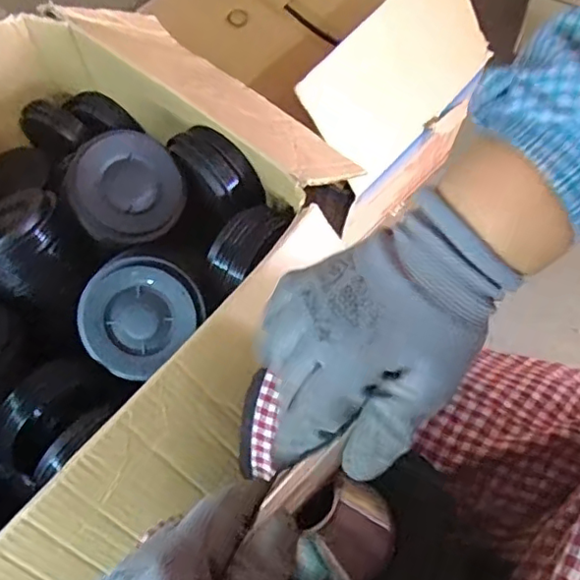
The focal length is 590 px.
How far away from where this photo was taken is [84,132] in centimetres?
80.0

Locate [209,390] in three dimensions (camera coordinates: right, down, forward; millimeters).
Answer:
(-76, 96, 567)

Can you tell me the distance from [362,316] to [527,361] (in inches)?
9.73

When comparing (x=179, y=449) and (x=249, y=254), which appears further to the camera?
(x=249, y=254)

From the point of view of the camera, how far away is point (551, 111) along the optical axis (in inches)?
9.60

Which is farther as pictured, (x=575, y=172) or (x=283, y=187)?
(x=283, y=187)

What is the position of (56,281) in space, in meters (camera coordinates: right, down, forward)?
(-0.251, -0.009, 0.639)

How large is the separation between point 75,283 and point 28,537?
262 millimetres

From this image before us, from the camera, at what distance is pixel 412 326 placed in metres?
0.261

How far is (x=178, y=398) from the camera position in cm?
55.0

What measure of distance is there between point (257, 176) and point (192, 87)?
0.453 ft

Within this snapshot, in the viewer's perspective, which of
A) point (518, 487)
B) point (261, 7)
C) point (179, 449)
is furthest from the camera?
point (261, 7)

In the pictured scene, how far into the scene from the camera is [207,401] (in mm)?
567

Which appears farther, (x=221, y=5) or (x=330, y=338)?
(x=221, y=5)

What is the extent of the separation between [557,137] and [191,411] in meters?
0.412

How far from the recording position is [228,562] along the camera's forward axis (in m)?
0.252

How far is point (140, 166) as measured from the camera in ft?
2.124

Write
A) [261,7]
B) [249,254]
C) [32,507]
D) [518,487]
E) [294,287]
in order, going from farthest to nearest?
[261,7], [249,254], [32,507], [518,487], [294,287]

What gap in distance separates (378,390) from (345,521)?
0.074 m

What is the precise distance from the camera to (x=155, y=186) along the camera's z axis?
2.122 ft

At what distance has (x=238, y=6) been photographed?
1.178 meters

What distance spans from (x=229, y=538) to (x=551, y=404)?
259mm

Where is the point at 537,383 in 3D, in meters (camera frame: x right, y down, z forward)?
(0.177, 0.067, 0.427)
